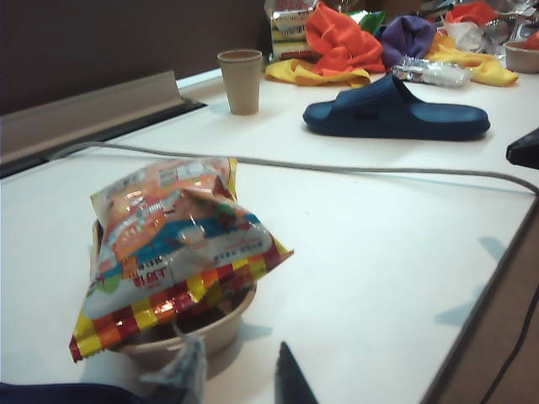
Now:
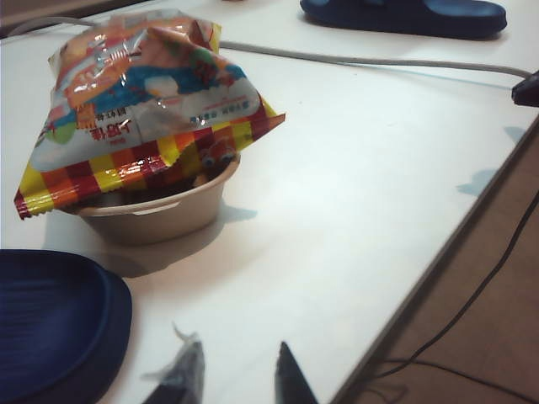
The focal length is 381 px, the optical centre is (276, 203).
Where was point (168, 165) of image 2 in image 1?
[195, 301]
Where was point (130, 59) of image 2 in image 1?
[166, 215]
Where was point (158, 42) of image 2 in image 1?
[188, 199]
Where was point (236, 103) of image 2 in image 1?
[252, 243]
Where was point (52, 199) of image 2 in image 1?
[100, 341]
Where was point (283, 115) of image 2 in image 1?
[292, 251]
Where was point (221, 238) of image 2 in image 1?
[242, 359]
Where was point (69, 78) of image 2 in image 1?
[116, 234]
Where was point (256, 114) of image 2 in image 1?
[269, 251]
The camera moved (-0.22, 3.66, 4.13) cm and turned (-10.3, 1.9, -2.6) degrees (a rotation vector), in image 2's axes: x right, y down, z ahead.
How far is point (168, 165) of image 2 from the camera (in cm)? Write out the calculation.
Same point in image 1: (195, 301)
Lens distortion: small
Without the rotation = (195, 301) rotated by (10.3, -1.9, 2.6) degrees = (181, 227)
Parallax in y = 227 - 165 = 62 px
Pixels from centre = 227 - 203 = 24 px
Depth = (focal length * move down - pixels from centre * move ahead) / parallax = (381 * 3.66 - 24 * 4.13) / 62 = (1394.46 - 99.12) / 62 = 1295.34 / 62 = 20.9 cm
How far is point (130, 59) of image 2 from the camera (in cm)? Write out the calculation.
Same point in image 1: (166, 215)
Lens distortion: small
Without the rotation = (166, 215) rotated by (10.3, -1.9, 2.6) degrees = (152, 140)
Parallax in y = 140 - 59 = 81 px
Pixels from centre = 140 - 203 = -63 px
Depth = (focal length * move down - pixels from centre * move ahead) / parallax = (381 * 3.66 - (-63) * 4.13) / 81 = (1394.46 - (-260.19)) / 81 = 1654.65 / 81 = 20.4 cm
